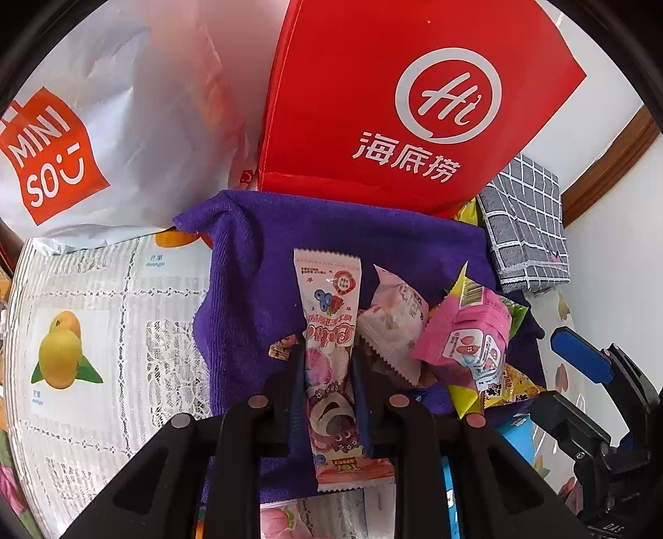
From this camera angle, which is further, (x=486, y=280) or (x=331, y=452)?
(x=486, y=280)

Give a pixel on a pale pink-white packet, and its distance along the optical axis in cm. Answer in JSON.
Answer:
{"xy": [394, 315], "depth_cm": 13.6}

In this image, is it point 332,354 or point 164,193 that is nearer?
point 332,354

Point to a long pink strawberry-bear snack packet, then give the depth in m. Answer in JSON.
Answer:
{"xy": [330, 315], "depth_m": 0.121}

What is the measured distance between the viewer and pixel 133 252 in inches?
6.58

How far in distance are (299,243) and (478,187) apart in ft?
0.622

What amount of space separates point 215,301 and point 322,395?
88mm

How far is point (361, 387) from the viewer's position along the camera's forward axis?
8.6cm

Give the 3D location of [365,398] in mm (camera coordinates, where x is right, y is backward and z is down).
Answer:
(13, -79, 37)

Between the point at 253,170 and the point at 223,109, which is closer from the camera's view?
the point at 223,109

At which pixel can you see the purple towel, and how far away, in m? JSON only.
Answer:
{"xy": [257, 290], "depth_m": 0.184}

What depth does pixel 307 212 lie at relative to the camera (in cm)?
20.0

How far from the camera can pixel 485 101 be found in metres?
0.116

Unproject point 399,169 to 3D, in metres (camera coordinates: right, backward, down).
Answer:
(0.060, -0.187, -0.097)

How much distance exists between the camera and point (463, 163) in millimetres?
180

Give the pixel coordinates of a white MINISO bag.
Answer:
(104, 125)

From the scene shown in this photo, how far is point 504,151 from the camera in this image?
6.40 inches

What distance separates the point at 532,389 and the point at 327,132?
27.1 cm

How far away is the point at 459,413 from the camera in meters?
0.131

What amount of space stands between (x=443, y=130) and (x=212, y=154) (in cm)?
16.9

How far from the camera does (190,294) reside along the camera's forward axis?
171 millimetres
